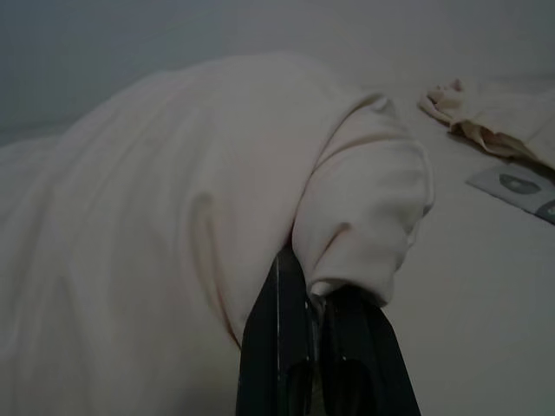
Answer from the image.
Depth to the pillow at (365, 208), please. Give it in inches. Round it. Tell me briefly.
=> The camera is 3 inches from the pillow at (365, 208).
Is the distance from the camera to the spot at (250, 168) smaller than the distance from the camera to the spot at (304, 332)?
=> No.
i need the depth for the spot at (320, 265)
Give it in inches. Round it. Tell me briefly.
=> That's 3 inches.
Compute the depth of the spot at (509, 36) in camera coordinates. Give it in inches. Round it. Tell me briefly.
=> Estimated at 33 inches.
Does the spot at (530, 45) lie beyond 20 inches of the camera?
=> Yes.
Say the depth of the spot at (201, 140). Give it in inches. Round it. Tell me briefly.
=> Approximately 6 inches.
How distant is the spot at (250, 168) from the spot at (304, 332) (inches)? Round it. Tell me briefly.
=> Around 3 inches, point to point.
